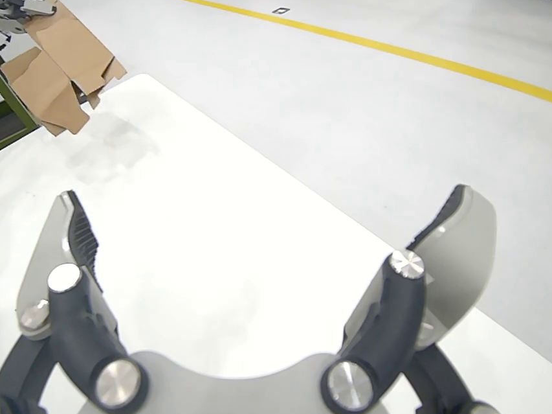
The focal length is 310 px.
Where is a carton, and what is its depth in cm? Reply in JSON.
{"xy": [67, 55], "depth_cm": 50.2}
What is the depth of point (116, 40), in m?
2.32
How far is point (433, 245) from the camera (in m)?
0.08
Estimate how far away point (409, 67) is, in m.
1.60
